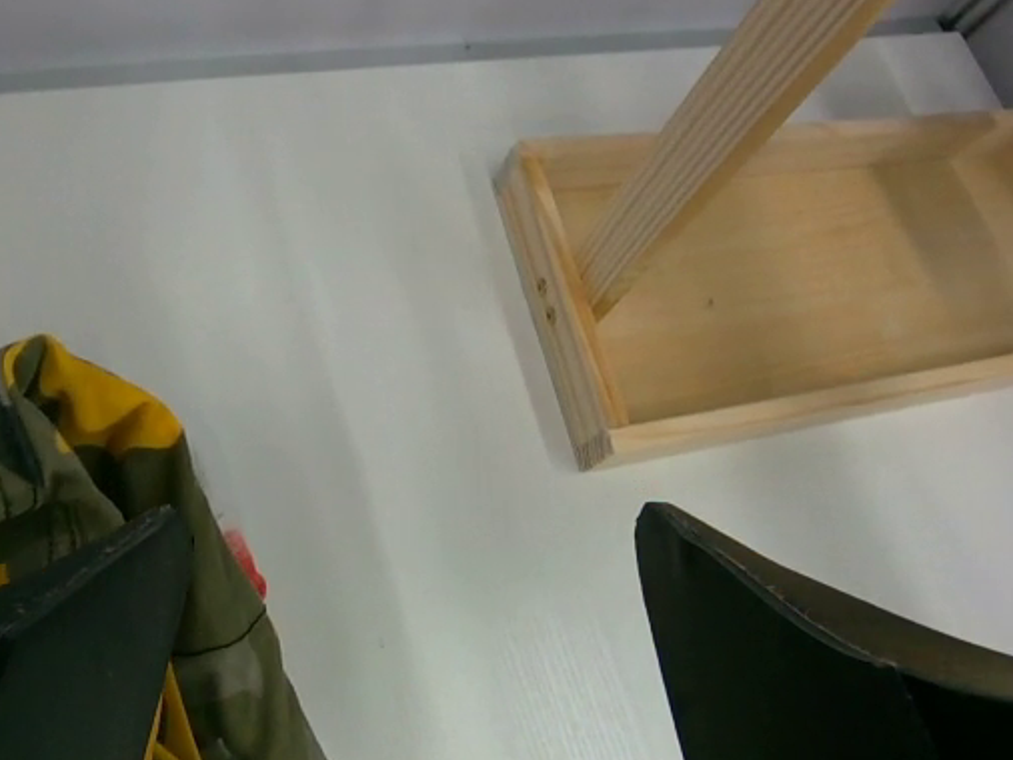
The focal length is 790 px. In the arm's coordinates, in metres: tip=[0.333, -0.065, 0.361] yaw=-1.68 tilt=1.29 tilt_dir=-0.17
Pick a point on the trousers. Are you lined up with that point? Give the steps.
Trousers: pixel (55, 475)
Spot straight below the gripper: (296, 687)
Error right in the picture ≈ -0.077 m
Error up in the picture ≈ 0.020 m
Picture right, in the arm's axes = (cos(yaw), sin(yaw)) = (cos(-1.68), sin(-1.68)) = (-0.109, -0.994)
Picture up, in the arm's axes = (-sin(yaw), cos(yaw)) = (0.994, -0.109)
Move = error right × picture right + error up × picture up = -0.077 × (-0.109, -0.994) + 0.020 × (0.994, -0.109) = (0.028, 0.074) m
New position = tip + move = (0.333, -0.065) + (0.028, 0.074) = (0.361, 0.009) m
Length of the move = √(0.028² + 0.074²) = 0.079 m
Lined up (within 0.02 m)? 0.079 ≥ 0.02, so no
